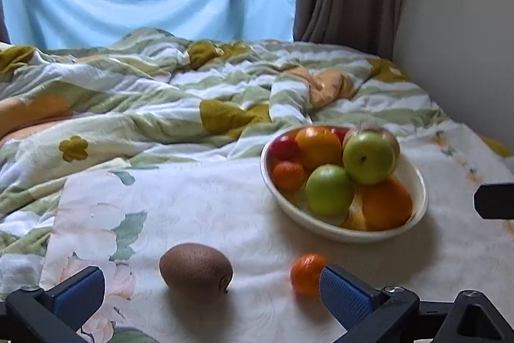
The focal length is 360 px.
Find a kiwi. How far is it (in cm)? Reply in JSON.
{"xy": [195, 266], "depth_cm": 27.8}
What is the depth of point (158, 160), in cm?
74.7
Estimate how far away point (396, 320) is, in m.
0.078
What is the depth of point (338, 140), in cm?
40.0
